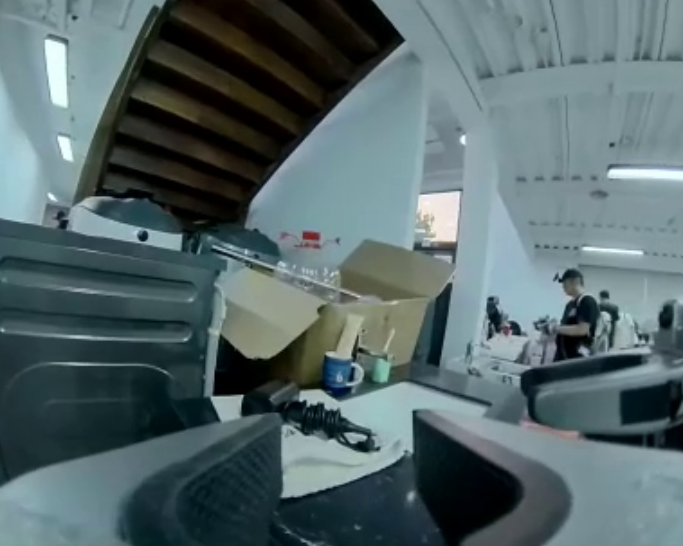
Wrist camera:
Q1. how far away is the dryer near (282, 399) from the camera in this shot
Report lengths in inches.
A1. Roughly 17.4 inches from the viewpoint.

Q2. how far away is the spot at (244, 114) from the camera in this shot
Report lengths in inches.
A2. Roughly 67.7 inches from the viewpoint.

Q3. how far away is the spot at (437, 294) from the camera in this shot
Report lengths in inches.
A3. Roughly 44.3 inches from the viewpoint.

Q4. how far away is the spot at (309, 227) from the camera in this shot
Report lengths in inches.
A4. Roughly 75.7 inches from the viewpoint.

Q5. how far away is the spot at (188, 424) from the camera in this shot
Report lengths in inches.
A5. Roughly 15.0 inches from the viewpoint.

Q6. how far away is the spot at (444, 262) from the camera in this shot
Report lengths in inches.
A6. Roughly 49.5 inches from the viewpoint.

